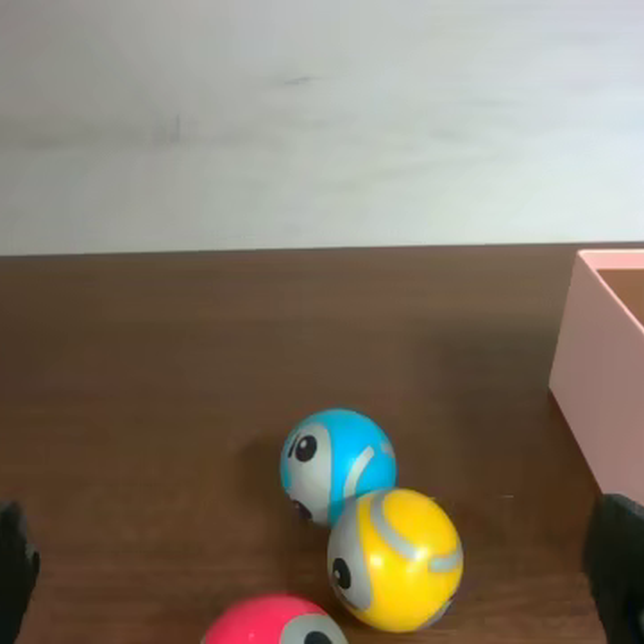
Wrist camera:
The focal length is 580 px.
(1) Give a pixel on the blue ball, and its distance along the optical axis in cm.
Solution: [337, 464], 27.6 centimeters
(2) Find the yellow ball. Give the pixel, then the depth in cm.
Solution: [394, 559], 22.9 centimeters
